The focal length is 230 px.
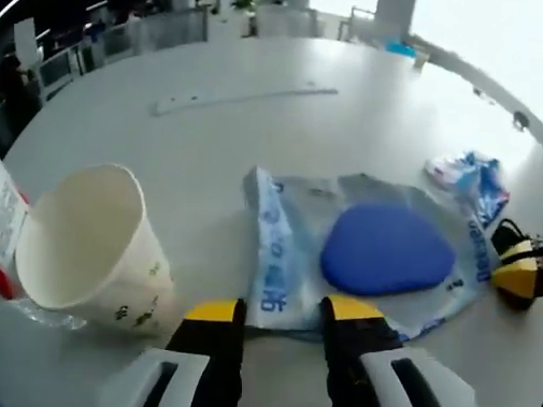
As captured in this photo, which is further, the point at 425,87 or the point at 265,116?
the point at 425,87

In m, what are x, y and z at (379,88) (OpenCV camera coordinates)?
(0.221, -0.239, 0.393)

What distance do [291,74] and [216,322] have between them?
0.43 metres

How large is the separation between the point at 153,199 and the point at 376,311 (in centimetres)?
17.9

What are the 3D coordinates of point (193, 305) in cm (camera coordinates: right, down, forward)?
(-4.8, 6.2, 12.3)

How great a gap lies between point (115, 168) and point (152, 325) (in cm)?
8.0

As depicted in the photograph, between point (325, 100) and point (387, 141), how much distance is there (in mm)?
118

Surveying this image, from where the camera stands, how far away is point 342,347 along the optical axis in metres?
0.07

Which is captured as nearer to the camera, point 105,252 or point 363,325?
point 363,325

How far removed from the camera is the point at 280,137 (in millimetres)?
237

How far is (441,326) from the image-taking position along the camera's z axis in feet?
0.36

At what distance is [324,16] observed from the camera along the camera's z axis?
266.3 centimetres

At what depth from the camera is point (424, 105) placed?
0.37m

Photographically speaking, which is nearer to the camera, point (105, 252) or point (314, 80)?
point (105, 252)

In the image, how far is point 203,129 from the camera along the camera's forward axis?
244mm

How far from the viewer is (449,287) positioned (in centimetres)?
12.4

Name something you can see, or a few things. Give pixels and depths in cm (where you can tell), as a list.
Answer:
- paper cup (95,255)
- silver pouch (282,260): 13.0 cm

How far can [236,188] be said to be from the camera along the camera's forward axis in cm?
18.6
